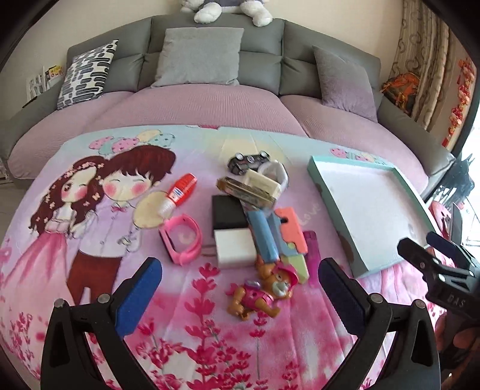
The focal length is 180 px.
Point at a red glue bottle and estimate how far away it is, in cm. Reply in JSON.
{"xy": [180, 191], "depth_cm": 24.8}
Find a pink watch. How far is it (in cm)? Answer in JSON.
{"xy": [190, 253], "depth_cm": 19.5}
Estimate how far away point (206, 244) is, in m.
0.220
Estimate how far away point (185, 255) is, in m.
0.191
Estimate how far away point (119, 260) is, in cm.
18.5
